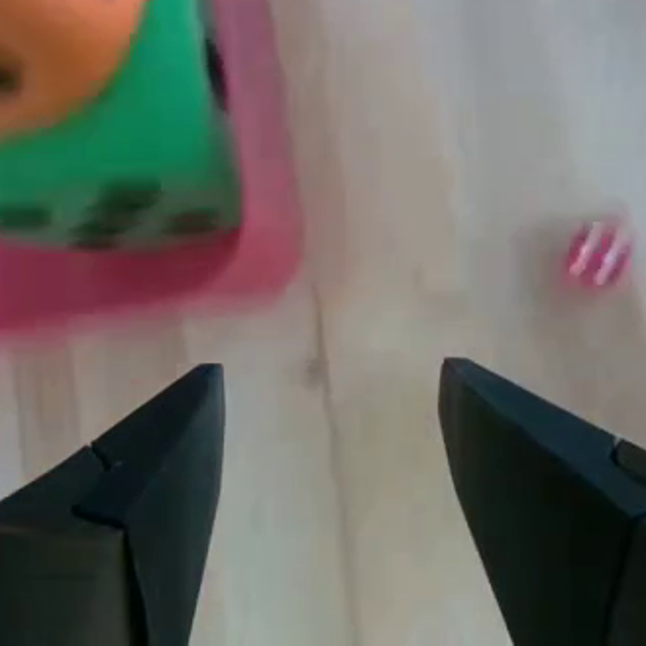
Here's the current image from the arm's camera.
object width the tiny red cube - 1.6 centimetres
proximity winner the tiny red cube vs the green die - the green die
